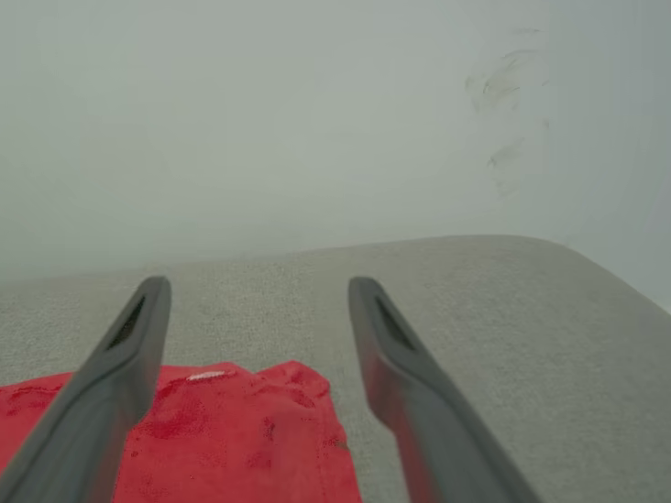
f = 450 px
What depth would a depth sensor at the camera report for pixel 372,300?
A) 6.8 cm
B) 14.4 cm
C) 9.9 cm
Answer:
C) 9.9 cm
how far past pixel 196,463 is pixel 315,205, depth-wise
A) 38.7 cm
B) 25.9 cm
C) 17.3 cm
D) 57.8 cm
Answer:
A) 38.7 cm
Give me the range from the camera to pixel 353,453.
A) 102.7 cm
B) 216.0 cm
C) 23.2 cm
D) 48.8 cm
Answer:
C) 23.2 cm
